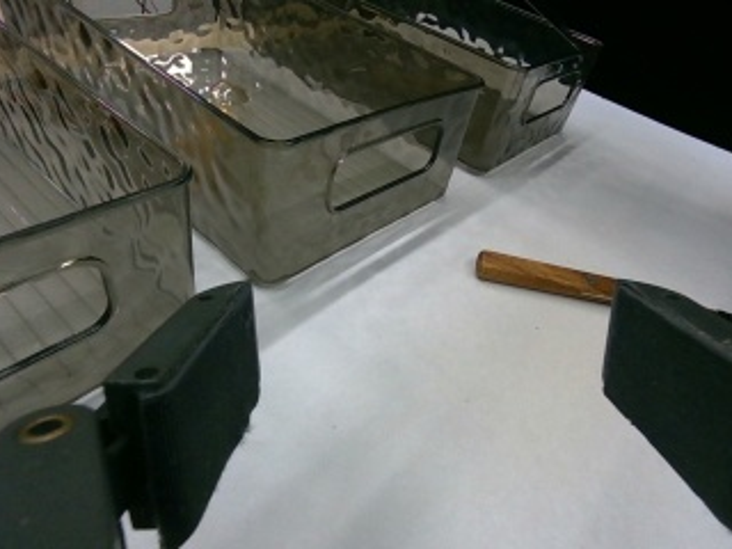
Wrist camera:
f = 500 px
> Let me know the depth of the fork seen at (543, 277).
Approximately 0.261 m.
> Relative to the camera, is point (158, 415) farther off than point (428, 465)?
No.
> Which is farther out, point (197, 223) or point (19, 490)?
Point (197, 223).
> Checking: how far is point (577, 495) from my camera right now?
Approximately 0.183 m.
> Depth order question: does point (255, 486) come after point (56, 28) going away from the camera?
No.
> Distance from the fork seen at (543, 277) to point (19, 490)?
Approximately 0.247 m.
